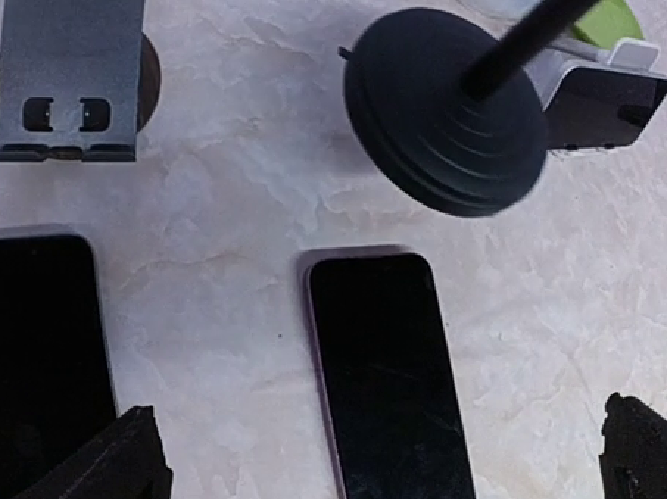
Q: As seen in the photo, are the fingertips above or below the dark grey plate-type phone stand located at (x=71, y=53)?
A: below
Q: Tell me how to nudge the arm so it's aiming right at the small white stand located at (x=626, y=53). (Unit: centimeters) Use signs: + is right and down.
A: [17.3, -2.3]
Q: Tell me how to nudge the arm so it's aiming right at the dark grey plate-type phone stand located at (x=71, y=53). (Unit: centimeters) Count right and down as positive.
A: [-13.8, -5.0]
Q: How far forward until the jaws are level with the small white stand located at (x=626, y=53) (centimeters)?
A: 26.8
